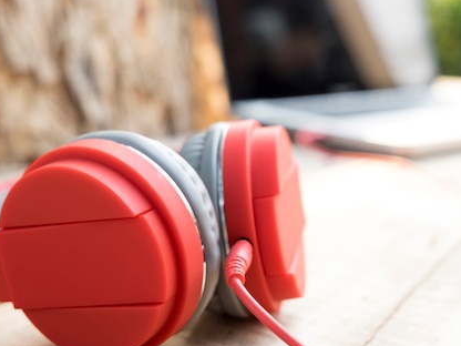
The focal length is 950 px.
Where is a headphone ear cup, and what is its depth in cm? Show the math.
Location: (100, 250)
Edges: (38, 159), (162, 341)
Apparent size = √((162 − 38)² + (341 − 159)²) = 220 px
Actual size ≈ 8.1 cm
Distance from the camera = focal length × actual size ÷ apparent size = 950 × 8.1 ÷ 220 = 35.0 cm
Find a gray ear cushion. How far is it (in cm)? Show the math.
Location: (212, 177)
Edges: (205, 131), (229, 315)
Apparent size = √((229 − 205)² + (315 − 131)²) = 186 px
Actual size ≈ 7.5 cm
Distance from the camera = focal length × actual size ÷ apparent size = 950 × 7.5 ÷ 186 = 38.3 cm
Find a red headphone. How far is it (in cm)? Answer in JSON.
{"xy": [131, 234], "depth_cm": 34.2}
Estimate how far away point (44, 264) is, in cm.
35.4
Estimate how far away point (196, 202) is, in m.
0.357
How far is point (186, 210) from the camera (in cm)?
35.2
